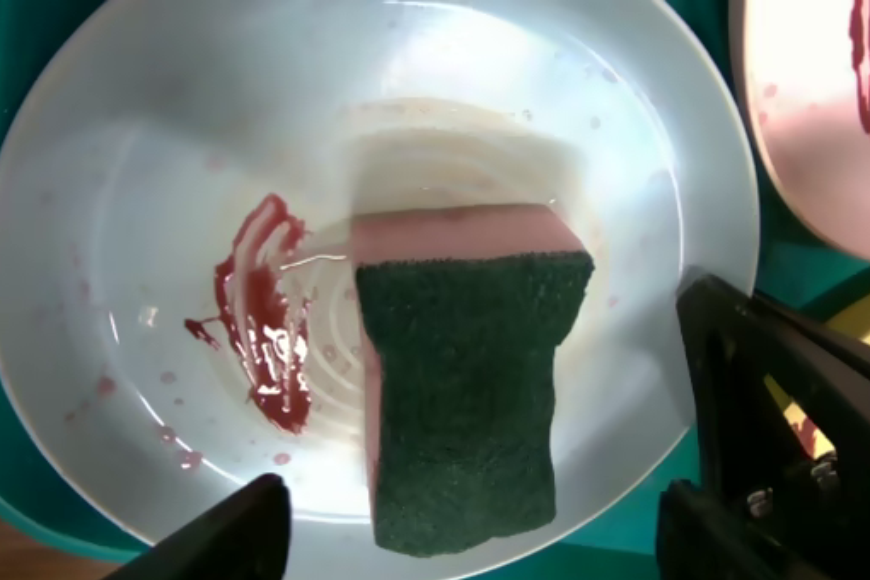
Q1. Check whether the end effector's approach axis comes within 4.2 cm of the sponge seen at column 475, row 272. (yes/no)
A1. Yes

Q2. Does the turquoise tray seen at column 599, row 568 appear on the right-hand side relative to the gripper? (yes/no)
A2. Yes

Q3. How much approach distance remains between the fingertips and the sponge? (in cm)
A3. 4.2 cm

Q4. From the tips of the fingers, how far forward along the approach axis is the turquoise tray? (in cm)
A4. 8.8 cm

Q5. in gripper-cam coordinates, is the turquoise tray an up move or a down move?
A5. Down

